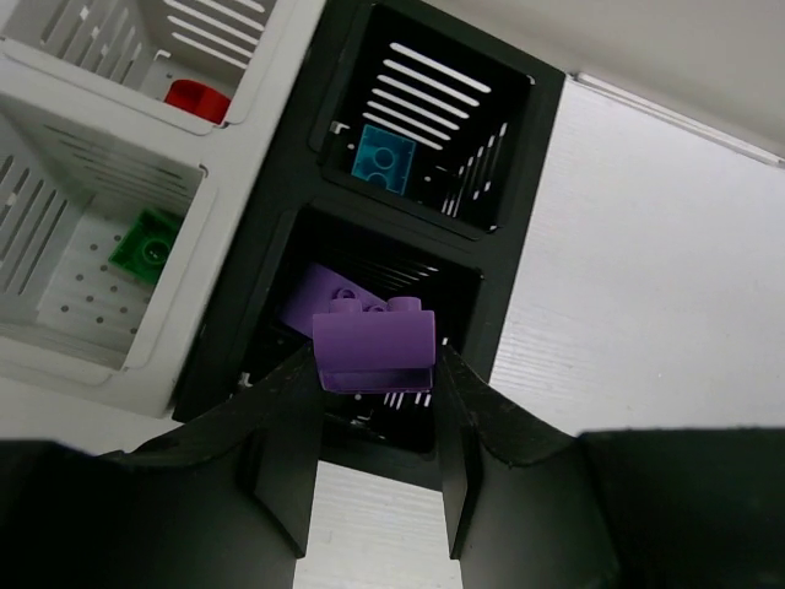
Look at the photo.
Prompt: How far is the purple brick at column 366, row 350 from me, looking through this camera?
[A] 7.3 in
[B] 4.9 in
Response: [B] 4.9 in

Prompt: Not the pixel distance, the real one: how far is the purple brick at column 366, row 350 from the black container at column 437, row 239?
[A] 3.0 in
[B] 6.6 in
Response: [A] 3.0 in

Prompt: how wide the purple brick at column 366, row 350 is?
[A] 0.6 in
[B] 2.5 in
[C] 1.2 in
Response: [C] 1.2 in

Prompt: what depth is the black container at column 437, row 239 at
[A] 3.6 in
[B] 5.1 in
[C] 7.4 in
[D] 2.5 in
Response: [C] 7.4 in

